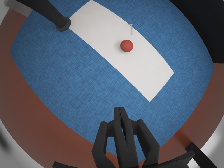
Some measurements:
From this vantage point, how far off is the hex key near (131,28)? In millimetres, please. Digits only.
372
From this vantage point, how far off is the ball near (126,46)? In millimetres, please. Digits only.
337
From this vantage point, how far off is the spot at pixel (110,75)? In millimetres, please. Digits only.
411
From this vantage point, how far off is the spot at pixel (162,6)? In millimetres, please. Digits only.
348
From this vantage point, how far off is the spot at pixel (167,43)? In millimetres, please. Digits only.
387
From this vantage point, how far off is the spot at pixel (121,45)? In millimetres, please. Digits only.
352
